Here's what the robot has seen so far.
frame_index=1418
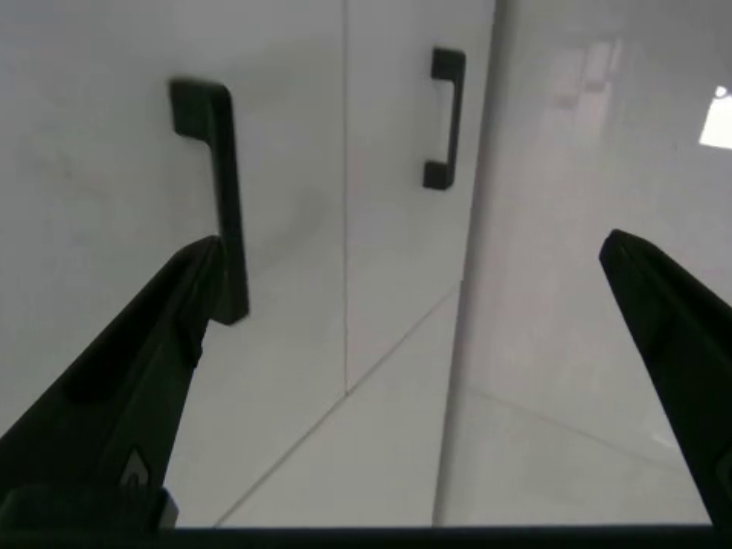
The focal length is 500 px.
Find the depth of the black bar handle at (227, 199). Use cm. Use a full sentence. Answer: Seen from the camera, the black bar handle at (227, 199) lies at a depth of 19.4 cm.
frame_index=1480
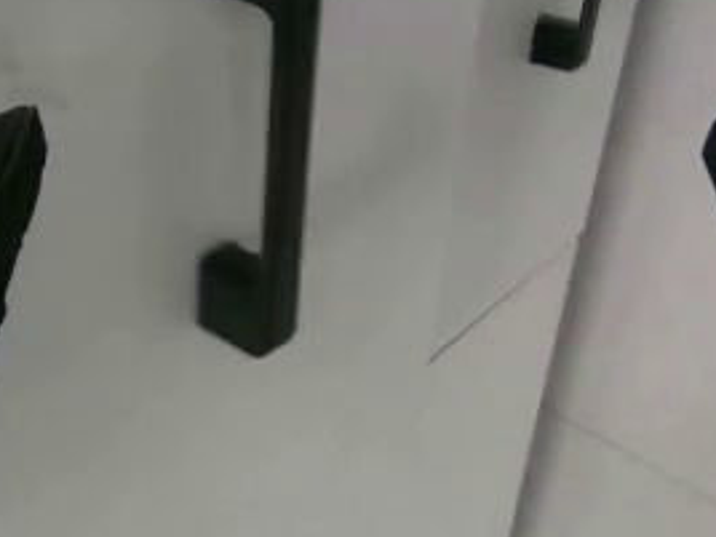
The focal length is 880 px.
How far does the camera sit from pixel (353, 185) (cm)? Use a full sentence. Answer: The depth of pixel (353, 185) is 27.6 cm.
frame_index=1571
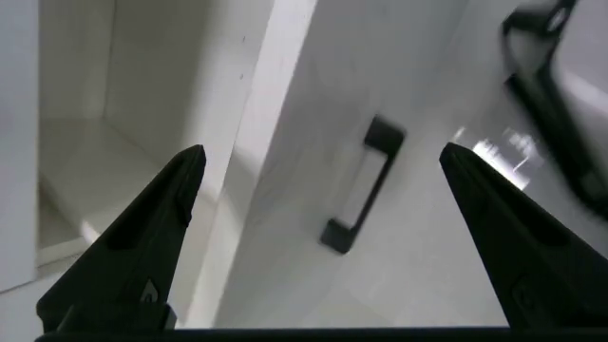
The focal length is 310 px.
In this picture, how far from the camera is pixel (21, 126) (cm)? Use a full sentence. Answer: Relative to the camera, pixel (21, 126) sits at a depth of 21.5 cm.
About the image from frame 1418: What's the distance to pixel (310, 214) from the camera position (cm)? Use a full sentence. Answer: The camera depth at pixel (310, 214) is 25.3 cm.
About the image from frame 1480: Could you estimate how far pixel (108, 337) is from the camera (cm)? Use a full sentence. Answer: The z-distance from the camera to pixel (108, 337) is 21.9 cm.
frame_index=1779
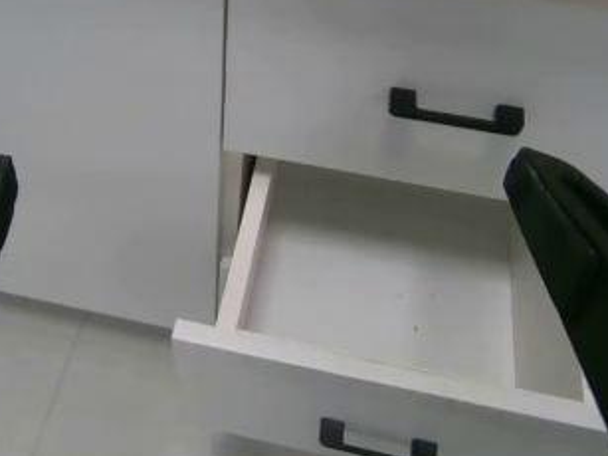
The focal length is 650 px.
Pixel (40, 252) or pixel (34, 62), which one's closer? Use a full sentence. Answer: Depth-wise, of pixel (34, 62) and pixel (40, 252), the nearer is pixel (34, 62).
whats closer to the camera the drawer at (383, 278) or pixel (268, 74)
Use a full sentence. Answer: Out of the drawer at (383, 278) and pixel (268, 74), closest to the camera is pixel (268, 74).
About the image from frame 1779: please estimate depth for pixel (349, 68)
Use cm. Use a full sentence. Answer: Along the camera's viewing axis, pixel (349, 68) is 50.3 cm out.
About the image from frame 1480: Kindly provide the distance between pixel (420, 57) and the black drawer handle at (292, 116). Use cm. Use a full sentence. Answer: Pixel (420, 57) and the black drawer handle at (292, 116) sit about 9.0 cm from each other.
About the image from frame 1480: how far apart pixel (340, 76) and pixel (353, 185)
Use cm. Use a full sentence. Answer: The real-world distance between pixel (340, 76) and pixel (353, 185) is approximately 4.1 cm.
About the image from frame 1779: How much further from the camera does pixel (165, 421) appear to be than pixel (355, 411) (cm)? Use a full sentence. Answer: How much farther pixel (165, 421) is than pixel (355, 411) from the camera: 39.8 cm.
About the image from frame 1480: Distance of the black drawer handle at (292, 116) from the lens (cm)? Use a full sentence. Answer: The black drawer handle at (292, 116) is at a depth of 20.1 cm.
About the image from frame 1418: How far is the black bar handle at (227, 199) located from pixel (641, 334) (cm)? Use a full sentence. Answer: A string stretched from the black bar handle at (227, 199) to pixel (641, 334) would measure 14.9 cm.
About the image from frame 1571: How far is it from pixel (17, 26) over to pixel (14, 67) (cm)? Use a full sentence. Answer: A straight line from pixel (17, 26) to pixel (14, 67) would be 2.6 cm long.
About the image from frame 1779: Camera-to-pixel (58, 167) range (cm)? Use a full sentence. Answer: Pixel (58, 167) appears at a camera distance of 65.2 cm.
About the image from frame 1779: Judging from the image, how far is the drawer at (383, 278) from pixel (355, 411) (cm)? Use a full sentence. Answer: Between the drawer at (383, 278) and pixel (355, 411), the distance is 22.1 cm.
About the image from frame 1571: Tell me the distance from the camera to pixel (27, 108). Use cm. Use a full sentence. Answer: The range from the camera to pixel (27, 108) is 21.3 cm.
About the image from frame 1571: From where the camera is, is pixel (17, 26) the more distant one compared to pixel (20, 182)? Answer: no
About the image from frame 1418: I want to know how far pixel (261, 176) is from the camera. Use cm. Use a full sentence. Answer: Along the camera's viewing axis, pixel (261, 176) is 21.9 cm out.
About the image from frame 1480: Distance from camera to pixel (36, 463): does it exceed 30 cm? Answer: no
